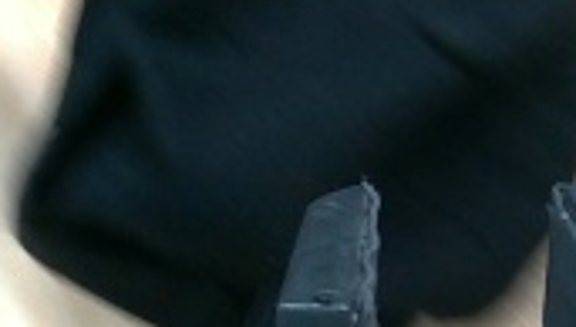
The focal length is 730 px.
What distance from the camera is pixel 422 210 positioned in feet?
0.667

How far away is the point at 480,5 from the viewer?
194 millimetres

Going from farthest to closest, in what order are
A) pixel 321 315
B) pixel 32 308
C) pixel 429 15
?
1. pixel 32 308
2. pixel 429 15
3. pixel 321 315

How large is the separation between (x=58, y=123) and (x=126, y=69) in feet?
0.075

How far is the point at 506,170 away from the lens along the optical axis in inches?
8.20

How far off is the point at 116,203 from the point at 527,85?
4.58 inches

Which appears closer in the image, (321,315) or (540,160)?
(321,315)

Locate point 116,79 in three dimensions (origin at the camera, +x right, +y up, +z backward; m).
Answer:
(-0.043, 0.021, -0.196)

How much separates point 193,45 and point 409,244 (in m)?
0.079

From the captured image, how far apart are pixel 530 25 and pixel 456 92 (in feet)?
0.091

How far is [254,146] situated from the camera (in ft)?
0.621

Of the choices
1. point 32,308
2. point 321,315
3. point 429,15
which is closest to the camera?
point 321,315

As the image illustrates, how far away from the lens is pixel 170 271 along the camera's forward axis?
0.208 metres

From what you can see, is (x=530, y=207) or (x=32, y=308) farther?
(x=32, y=308)

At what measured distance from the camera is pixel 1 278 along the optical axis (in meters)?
0.267

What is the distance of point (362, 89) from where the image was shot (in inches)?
7.53

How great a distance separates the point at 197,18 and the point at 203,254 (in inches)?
2.40

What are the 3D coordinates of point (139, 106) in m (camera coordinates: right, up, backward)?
(-0.036, 0.014, -0.194)

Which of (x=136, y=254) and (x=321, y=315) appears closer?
(x=321, y=315)

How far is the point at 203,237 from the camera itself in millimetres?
193

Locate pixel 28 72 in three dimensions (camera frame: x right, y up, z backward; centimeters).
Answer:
(-11.5, 4.1, -35.4)

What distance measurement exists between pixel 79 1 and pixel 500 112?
0.388 feet

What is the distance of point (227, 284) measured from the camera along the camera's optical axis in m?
0.207
